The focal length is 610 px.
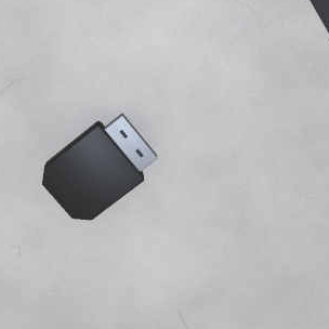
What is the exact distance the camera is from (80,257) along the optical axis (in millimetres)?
261

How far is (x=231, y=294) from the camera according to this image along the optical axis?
270 millimetres

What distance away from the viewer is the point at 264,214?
260 mm

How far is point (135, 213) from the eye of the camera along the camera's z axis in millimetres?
257

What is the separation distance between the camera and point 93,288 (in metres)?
0.266

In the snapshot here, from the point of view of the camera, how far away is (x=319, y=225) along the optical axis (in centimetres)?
26.3

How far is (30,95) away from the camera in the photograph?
24.0cm
